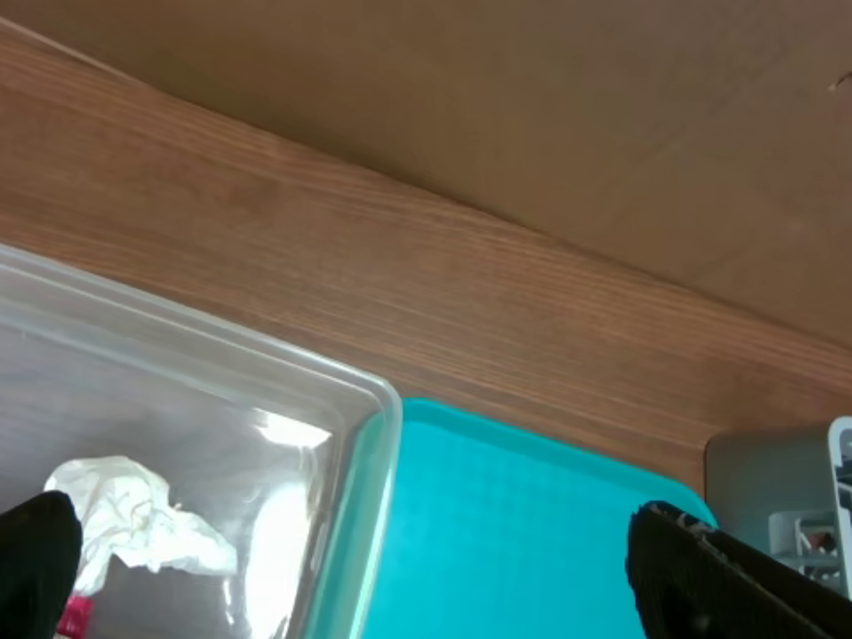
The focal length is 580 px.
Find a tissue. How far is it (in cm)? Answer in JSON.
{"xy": [134, 520], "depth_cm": 31.4}
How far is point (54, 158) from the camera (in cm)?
43.4
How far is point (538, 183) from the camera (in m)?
0.48
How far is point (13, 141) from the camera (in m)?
0.43
